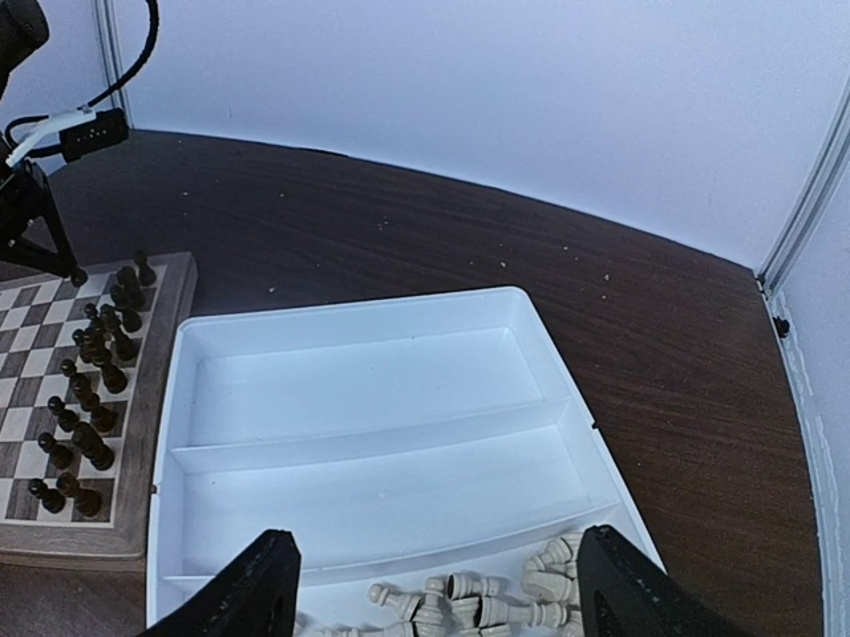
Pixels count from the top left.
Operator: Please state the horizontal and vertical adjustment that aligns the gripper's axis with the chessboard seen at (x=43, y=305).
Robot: 14.5 inches left, 1.2 inches down
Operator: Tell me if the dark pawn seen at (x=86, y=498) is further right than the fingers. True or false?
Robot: False
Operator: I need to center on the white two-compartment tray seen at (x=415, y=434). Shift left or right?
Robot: Left
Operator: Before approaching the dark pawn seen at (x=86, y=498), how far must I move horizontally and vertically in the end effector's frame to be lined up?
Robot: 8.2 inches left, 3.7 inches down
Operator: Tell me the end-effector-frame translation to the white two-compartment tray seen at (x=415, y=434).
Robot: 0.5 inches left, 3.8 inches down, 6.5 inches forward
